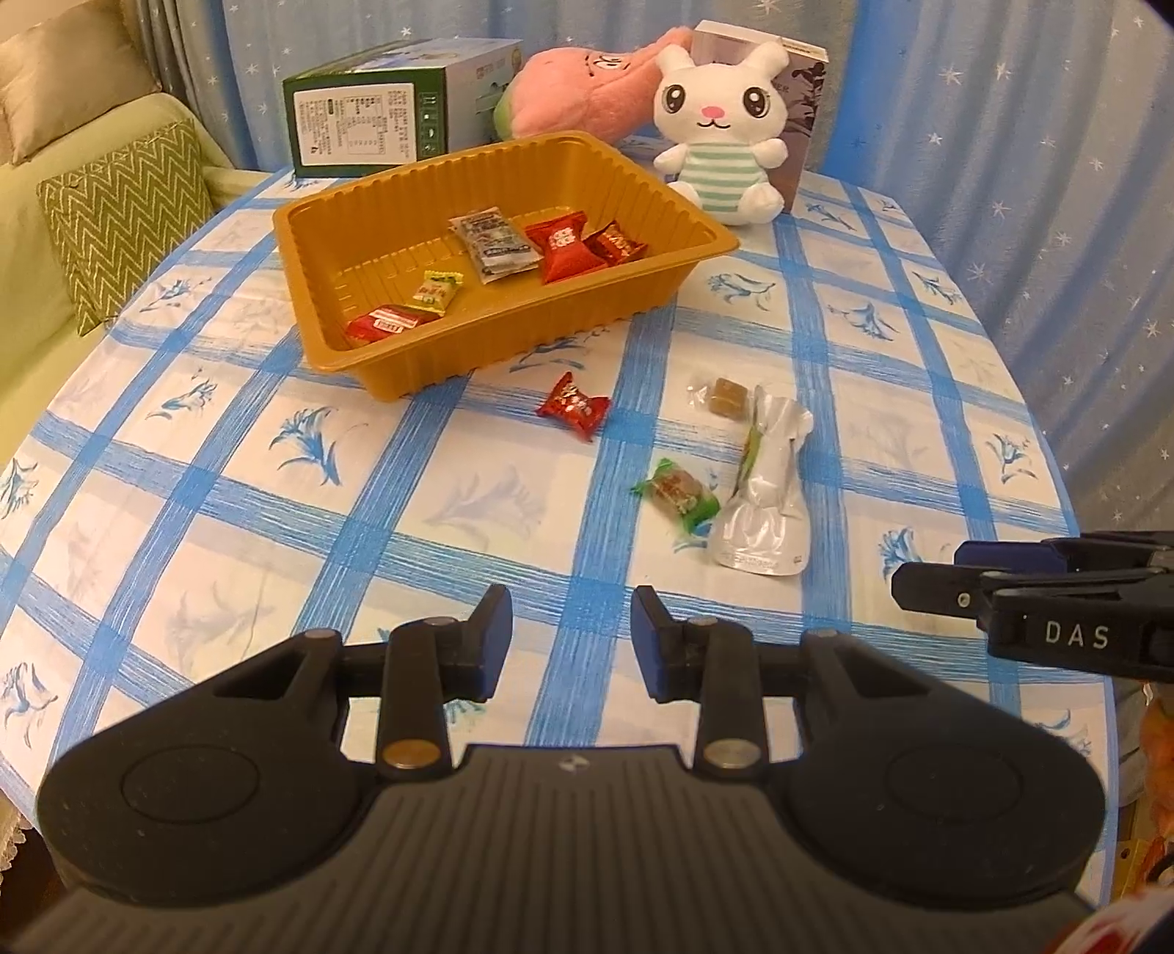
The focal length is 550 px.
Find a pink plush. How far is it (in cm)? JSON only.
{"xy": [580, 89], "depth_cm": 47.5}
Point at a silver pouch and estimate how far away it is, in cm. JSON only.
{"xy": [767, 492], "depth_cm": 26.5}
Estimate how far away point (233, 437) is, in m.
0.29
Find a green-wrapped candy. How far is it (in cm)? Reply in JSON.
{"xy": [679, 496], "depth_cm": 26.8}
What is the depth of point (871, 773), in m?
0.05
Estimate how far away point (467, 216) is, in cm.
40.7
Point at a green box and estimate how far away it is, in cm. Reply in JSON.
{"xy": [389, 114], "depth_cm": 45.4}
